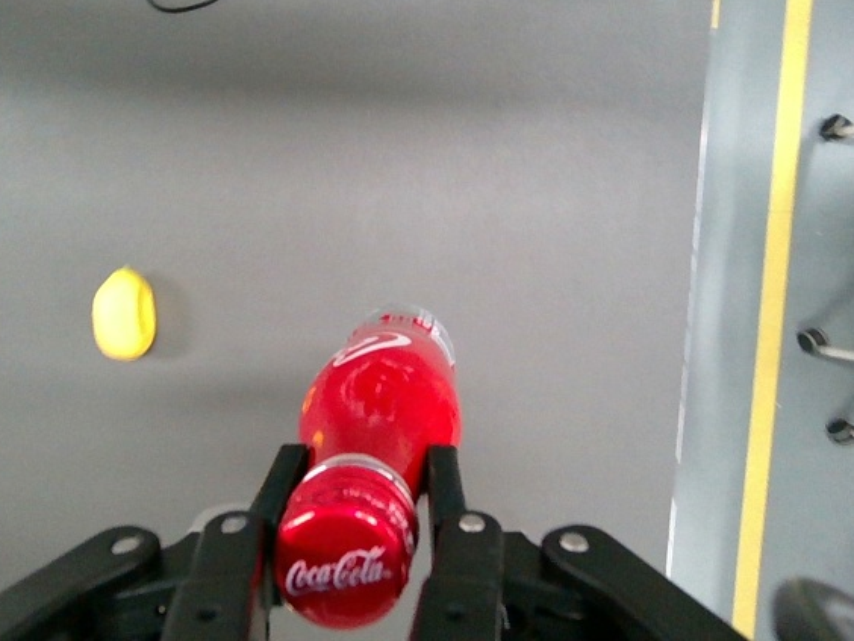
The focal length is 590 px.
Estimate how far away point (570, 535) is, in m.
0.104
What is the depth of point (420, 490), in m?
0.145
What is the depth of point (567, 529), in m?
0.106
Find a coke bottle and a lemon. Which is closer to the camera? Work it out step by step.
Coke bottle: pixel (374, 429), depth ≈ 15.1 cm
Lemon: pixel (124, 314), depth ≈ 55.3 cm
Depths: 15.1 < 55.3
Closer: coke bottle
